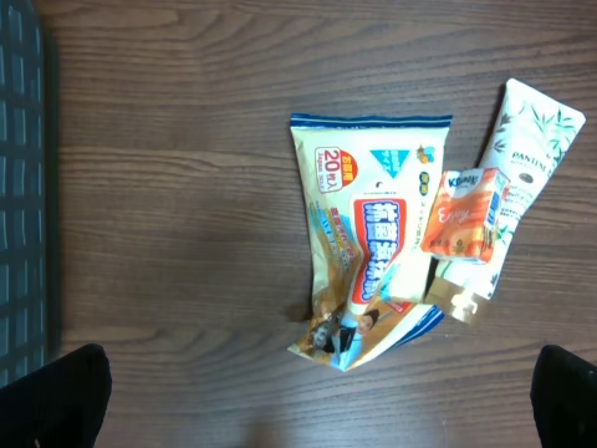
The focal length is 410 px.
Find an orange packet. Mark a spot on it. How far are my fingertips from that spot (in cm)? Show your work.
Where the fingertips would meet: pixel (309, 368), depth ≈ 9.5 cm
Orange packet: pixel (459, 237), depth ≈ 32.9 cm
Forward = object depth - fingertip depth = 32.9 - 9.5 = 23.4 cm
Right of the fingertips ≈ 12.0 cm
Down from the fingertips ≈ -2.4 cm
Distance = √(forward² + right² + down²) = √(23.4² + 12.0² + (-2.4)²) = 26.4 cm
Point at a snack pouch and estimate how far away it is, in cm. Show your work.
Pixel: (368, 156)
Edge pixels: (368, 360), (371, 117)
Span in pixels = √((371 - 368)² + (360 - 117)²) = 243 px
True span ≈ 19.8 cm
Distance from the camera = focal length · true span / span in pixels = 410 · 19.8 / 243 = 33.4 cm
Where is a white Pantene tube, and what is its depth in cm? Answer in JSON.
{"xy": [537, 126], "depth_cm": 34.2}
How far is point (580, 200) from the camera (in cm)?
36.9
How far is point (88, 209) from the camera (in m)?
0.36
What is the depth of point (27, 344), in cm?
29.8
